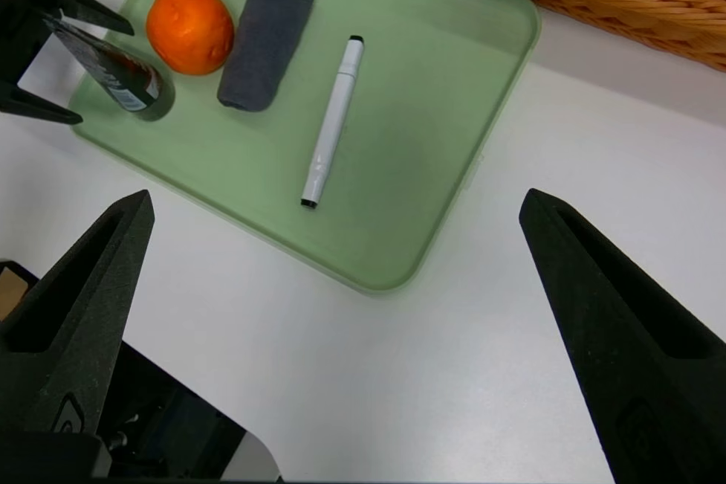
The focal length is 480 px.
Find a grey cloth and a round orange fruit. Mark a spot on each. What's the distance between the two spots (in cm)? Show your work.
Grey cloth: pixel (275, 15), depth: about 39.7 cm
Round orange fruit: pixel (189, 17), depth: about 39.1 cm
Gap across the image: about 7.0 cm
Depth gap = 39.7 - 39.1 = 0.6 cm
Straight-line distance = sqrt(gap across the image^2 + depth gap^2) = sqrt(7.0^2 + 0.6^2) = 7.0 cm
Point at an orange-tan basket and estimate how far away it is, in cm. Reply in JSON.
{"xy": [681, 2], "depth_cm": 27.6}
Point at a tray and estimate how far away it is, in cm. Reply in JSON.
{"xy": [449, 28], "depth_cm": 40.1}
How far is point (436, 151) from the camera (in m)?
0.386
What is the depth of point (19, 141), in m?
0.511
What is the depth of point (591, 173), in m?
0.354
